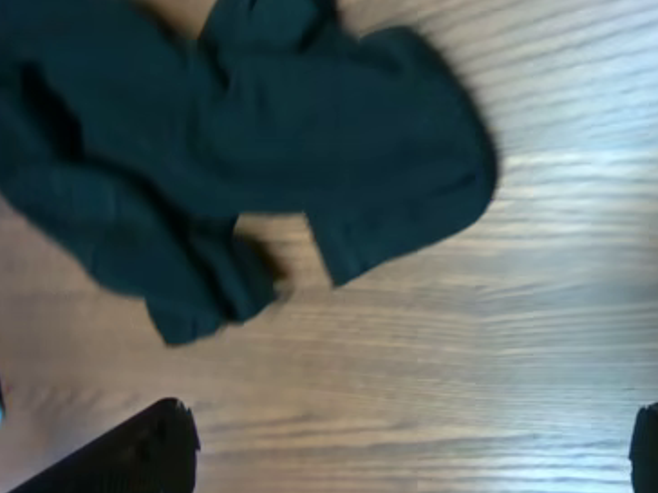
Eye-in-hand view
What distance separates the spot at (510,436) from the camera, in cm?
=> It's 34.7 centimetres away.
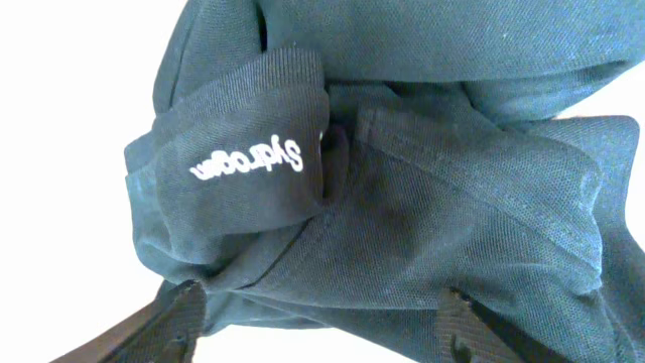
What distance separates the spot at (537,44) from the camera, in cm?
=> It's 9.5 centimetres away.
